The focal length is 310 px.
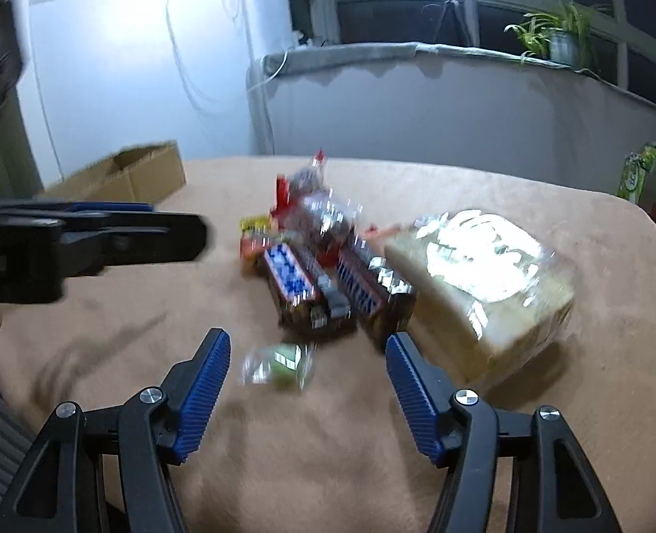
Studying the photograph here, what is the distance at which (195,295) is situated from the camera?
0.647 feet

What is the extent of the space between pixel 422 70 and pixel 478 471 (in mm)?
799

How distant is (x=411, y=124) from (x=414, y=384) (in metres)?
0.763

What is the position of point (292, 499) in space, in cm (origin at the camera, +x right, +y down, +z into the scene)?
(-1.2, 9.1, 9.4)

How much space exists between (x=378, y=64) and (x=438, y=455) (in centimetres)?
80.6

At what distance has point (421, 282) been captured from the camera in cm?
15.1

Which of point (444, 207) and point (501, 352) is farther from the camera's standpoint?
point (444, 207)

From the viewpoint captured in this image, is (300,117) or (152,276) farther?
(300,117)

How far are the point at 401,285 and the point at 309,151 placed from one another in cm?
78.4

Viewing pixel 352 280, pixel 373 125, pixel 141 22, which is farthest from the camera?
pixel 373 125

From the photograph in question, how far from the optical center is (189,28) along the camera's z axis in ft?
1.570

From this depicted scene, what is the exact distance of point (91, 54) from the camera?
0.298m

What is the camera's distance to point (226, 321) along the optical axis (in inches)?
6.97

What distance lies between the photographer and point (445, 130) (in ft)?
2.258

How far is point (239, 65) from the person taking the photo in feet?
2.232

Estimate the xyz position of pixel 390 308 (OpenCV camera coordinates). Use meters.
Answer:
(0.029, 0.020, 0.141)

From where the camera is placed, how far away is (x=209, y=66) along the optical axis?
579mm
